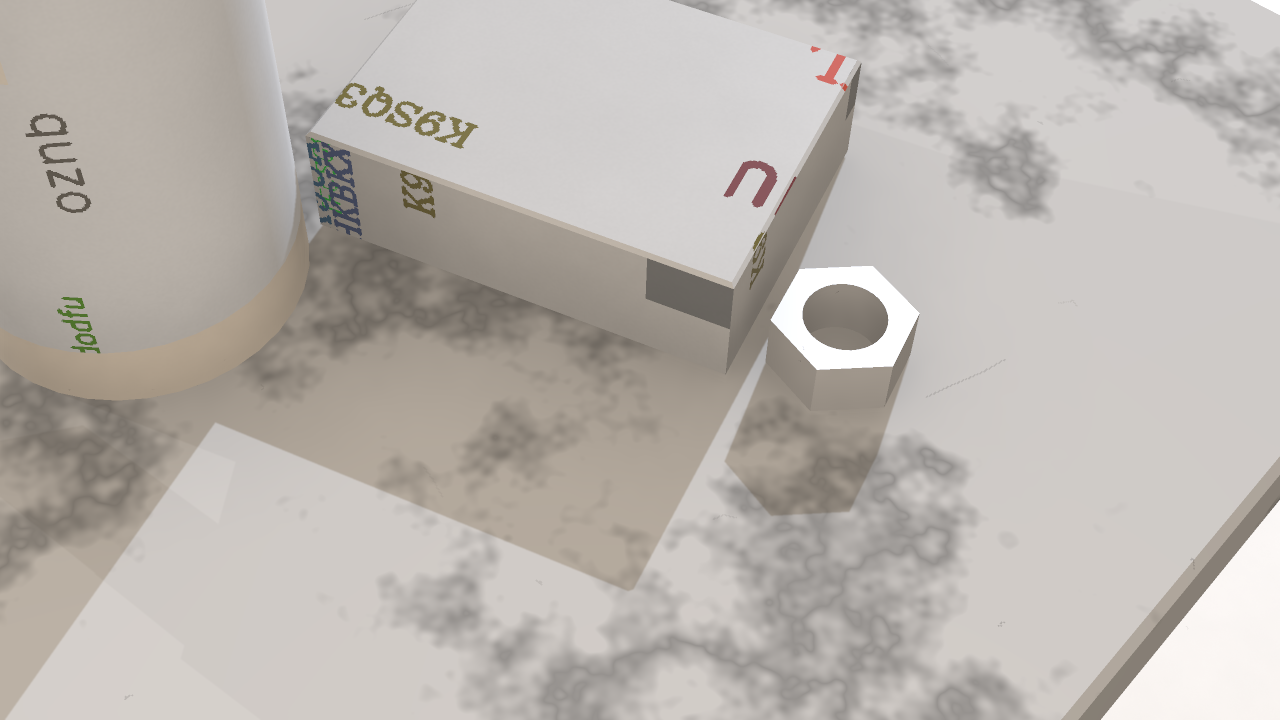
Any idea how far the nut located at (851,310) is from the box located at (591,158)? (Unit: cm) Round it. Don't use digits.

Six centimetres

What's the 3D distance pixel (983,93) to pixel (1118,149)? (Unit: cm) Round it. Don't use digits.

Three centimetres

Pixel (983,93) — depth? (Unit: cm) Round it. Don't use digits.

Forty-one centimetres

Please compare pixel (105,661) and pixel (1118,149) and say which is nearer to the camera.

Pixel (105,661)

what is distance of pixel (894,372) to the camera
(Unit: cm) Round it. Don't use digits.

Thirty-five centimetres

